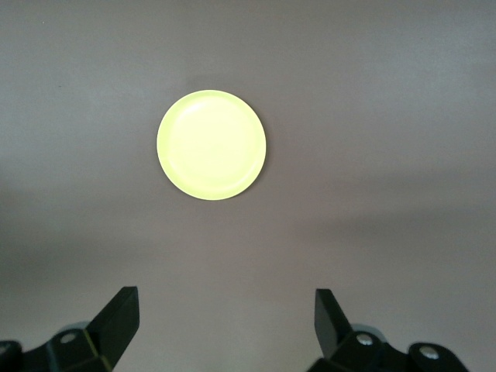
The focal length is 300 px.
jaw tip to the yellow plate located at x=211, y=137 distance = 38 cm
